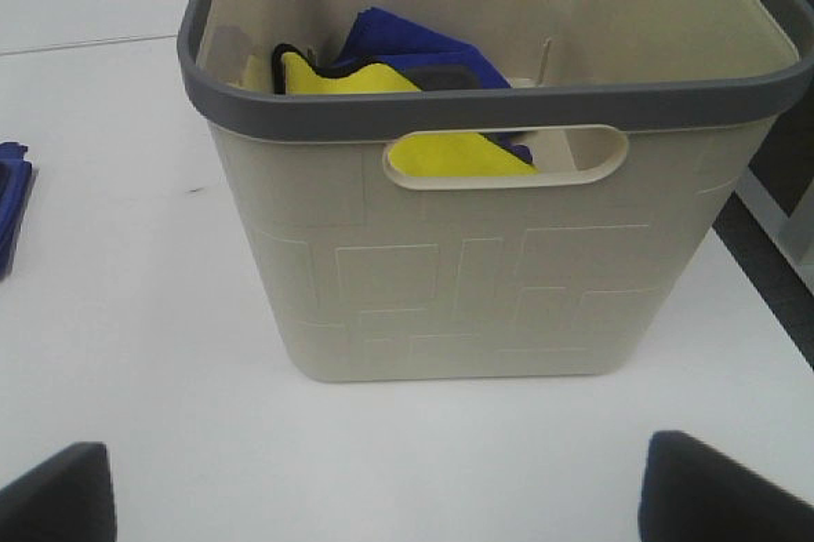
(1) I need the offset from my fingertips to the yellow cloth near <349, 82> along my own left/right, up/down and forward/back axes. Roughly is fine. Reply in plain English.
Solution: 1 cm left, 5 cm up and 41 cm forward, relative to the hand.
